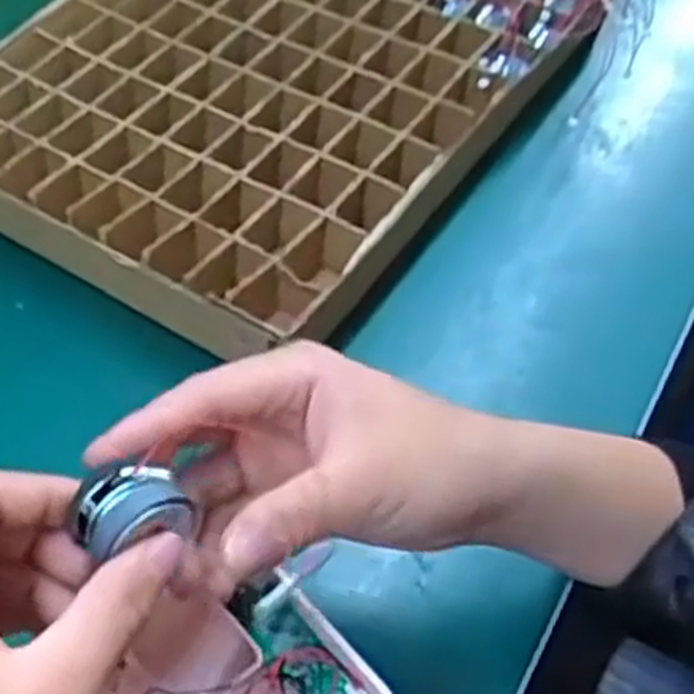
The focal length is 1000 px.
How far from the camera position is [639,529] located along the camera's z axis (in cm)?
39.3

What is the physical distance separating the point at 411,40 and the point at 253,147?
0.422 ft

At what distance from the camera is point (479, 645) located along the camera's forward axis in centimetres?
44.9

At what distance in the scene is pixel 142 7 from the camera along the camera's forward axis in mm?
676

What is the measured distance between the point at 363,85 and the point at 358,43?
4.1 centimetres

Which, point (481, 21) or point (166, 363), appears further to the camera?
point (481, 21)

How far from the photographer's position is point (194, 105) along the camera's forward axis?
23.08 inches

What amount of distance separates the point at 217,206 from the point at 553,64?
0.785 ft

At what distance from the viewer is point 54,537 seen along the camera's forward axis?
312 mm

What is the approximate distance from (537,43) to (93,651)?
49.8 cm

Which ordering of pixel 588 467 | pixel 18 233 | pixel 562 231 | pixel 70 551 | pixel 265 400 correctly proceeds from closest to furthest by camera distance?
pixel 70 551
pixel 265 400
pixel 588 467
pixel 18 233
pixel 562 231

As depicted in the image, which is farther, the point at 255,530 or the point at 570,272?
the point at 570,272

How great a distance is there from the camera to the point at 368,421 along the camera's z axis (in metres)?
0.35

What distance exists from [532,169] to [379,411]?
1.039 ft

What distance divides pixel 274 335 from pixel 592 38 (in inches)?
12.37

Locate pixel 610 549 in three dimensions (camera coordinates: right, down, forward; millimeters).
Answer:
(97, 76, 395)

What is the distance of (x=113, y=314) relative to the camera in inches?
21.97

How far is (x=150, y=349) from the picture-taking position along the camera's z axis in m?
0.57

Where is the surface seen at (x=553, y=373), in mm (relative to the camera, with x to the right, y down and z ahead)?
(104, 13, 542)

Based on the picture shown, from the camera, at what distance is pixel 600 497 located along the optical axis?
0.39 meters

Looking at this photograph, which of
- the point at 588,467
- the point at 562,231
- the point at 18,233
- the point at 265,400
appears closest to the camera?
the point at 265,400

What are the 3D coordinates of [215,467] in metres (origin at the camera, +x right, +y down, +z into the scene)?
(-0.050, 0.045, 0.372)

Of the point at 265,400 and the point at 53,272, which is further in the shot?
the point at 53,272
